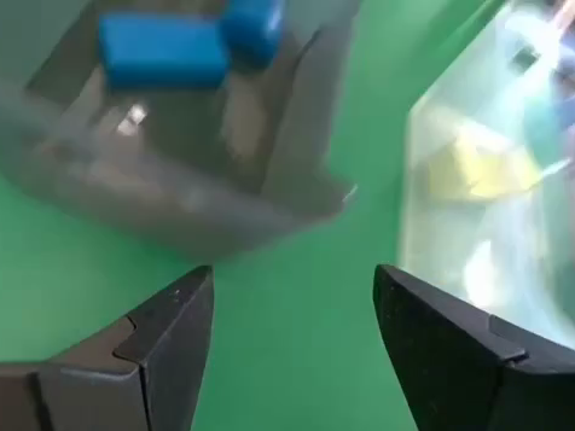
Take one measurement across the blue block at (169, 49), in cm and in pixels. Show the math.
Physical span ≈ 6.3 cm
Edges: (101, 51), (225, 48)
Apparent span = √((225 − 101)² + (51 − 48)²) = 124 px
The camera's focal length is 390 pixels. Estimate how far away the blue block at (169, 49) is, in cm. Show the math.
Distance from the camera = focal length × physical span ÷ apparent span = 390 × 6.3 ÷ 124 = 19.8 cm
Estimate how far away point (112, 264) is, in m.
0.168
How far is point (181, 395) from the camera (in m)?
0.078
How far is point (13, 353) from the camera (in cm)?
14.3
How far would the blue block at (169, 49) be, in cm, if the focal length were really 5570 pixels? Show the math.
Distance from the camera = focal length × physical span ÷ apparent span = 5570 × 6.3 ÷ 124 = 283.0 cm
